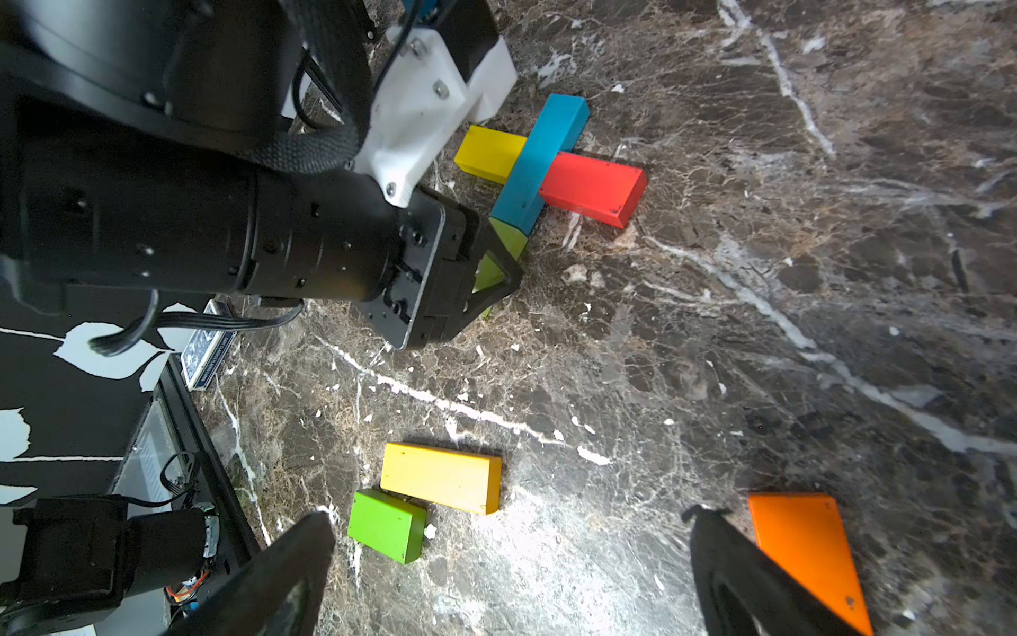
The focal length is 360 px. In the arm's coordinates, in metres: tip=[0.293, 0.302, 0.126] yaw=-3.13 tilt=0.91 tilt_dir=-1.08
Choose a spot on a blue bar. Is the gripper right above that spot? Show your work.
Blue bar: pixel (563, 117)
Where the gripper would land: (613, 492)
Offset right in the image: about -0.008 m
Offset up in the image: about 0.217 m
Image right, in the arm's axes = (cos(yaw), sin(yaw)) = (cos(-3.13), sin(-3.13)) = (-1.000, -0.012)
Image up, in the arm's axes = (-sin(yaw), cos(yaw)) = (0.012, -1.000)
Move = offset right * image right + offset up * image up = -0.008 * (-1.000, -0.012) + 0.217 * (0.012, -1.000) = (0.011, -0.217) m
Target = tip + move = (0.293, 0.302) + (0.011, -0.217) = (0.304, 0.085) m
Distance to move = sqrt(0.011^2 + (-0.217)^2) = 0.217 m
Lined up (within 0.02 m)? 0.217 >= 0.02, so no
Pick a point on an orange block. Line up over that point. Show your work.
Orange block: pixel (800, 526)
Where the gripper would land: (613, 492)
Offset right in the image: about 0.076 m
Offset up in the image: about -0.006 m
Image right, in the arm's axes = (cos(yaw), sin(yaw)) = (cos(-3.13), sin(-3.13)) = (-1.000, -0.012)
Image up, in the arm's axes = (-sin(yaw), cos(yaw)) = (0.012, -1.000)
Move = offset right * image right + offset up * image up = 0.076 * (-1.000, -0.012) + (-0.006) * (0.012, -1.000) = (-0.076, 0.005) m
Target = tip + move = (0.293, 0.302) + (-0.076, 0.005) = (0.217, 0.307) m
Distance to move = sqrt((-0.076)^2 + 0.005^2) = 0.076 m
Lined up to begin with (within 0.02 m)? 0.076 >= 0.02, so no
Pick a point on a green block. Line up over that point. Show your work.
Green block: pixel (386, 522)
Where the gripper would land: (613, 492)
Offset right in the image: about -0.151 m
Offset up in the image: about -0.025 m
Image right, in the arm's axes = (cos(yaw), sin(yaw)) = (cos(-3.13), sin(-3.13)) = (-1.000, -0.012)
Image up, in the arm's axes = (-sin(yaw), cos(yaw)) = (0.012, -1.000)
Move = offset right * image right + offset up * image up = -0.151 * (-1.000, -0.012) + (-0.025) * (0.012, -1.000) = (0.151, 0.027) m
Target = tip + move = (0.293, 0.302) + (0.151, 0.027) = (0.444, 0.329) m
Distance to move = sqrt(0.151^2 + 0.027^2) = 0.153 m
Lined up to begin with (within 0.02 m)? 0.153 >= 0.02, so no
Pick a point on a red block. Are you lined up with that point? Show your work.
Red block: pixel (598, 188)
Where the gripper would land: (613, 492)
Offset right in the image: about 0.011 m, after correcting for the viewing angle (in raw pixels, the point is left of the landing spot)
Offset up in the image: about 0.159 m
Image right, in the arm's axes = (cos(yaw), sin(yaw)) = (cos(-3.13), sin(-3.13)) = (-1.000, -0.012)
Image up, in the arm's axes = (-sin(yaw), cos(yaw)) = (0.012, -1.000)
Move = offset right * image right + offset up * image up = 0.011 * (-1.000, -0.012) + 0.159 * (0.012, -1.000) = (-0.009, -0.159) m
Target = tip + move = (0.293, 0.302) + (-0.009, -0.159) = (0.284, 0.143) m
Distance to move = sqrt((-0.009)^2 + (-0.159)^2) = 0.159 m
Lined up (within 0.02 m)? 0.159 >= 0.02, so no
